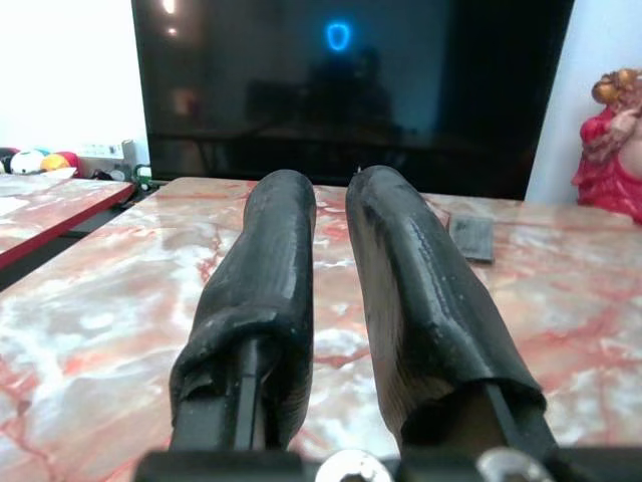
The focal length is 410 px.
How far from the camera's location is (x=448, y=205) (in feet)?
2.613

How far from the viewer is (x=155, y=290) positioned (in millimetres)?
441

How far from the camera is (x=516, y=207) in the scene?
0.816 meters

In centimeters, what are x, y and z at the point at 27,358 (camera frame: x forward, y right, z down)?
(33.1, -24.4, 10.3)

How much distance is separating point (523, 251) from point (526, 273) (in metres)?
0.076

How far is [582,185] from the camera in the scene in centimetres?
107.9

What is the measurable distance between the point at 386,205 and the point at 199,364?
0.044 m

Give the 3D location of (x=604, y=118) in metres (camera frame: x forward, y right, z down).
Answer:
(1.002, 0.716, -0.294)

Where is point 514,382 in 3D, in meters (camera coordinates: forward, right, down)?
(0.066, 0.032, 0.024)

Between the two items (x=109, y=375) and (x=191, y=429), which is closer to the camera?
(x=191, y=429)

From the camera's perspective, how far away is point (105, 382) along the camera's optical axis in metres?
0.312

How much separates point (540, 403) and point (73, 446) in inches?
11.72

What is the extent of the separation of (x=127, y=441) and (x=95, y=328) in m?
0.143

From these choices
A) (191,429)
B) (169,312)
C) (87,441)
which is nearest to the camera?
(191,429)

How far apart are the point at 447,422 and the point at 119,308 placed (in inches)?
15.89

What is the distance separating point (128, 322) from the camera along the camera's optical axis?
384mm

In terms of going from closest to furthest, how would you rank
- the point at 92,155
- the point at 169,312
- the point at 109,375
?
the point at 109,375 → the point at 169,312 → the point at 92,155

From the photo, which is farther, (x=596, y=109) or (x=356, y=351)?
(x=596, y=109)

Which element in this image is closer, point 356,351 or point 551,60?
point 356,351

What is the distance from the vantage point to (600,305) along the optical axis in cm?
46.2

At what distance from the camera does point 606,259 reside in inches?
23.06

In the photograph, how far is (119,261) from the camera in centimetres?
49.7

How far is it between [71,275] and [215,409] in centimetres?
48.0
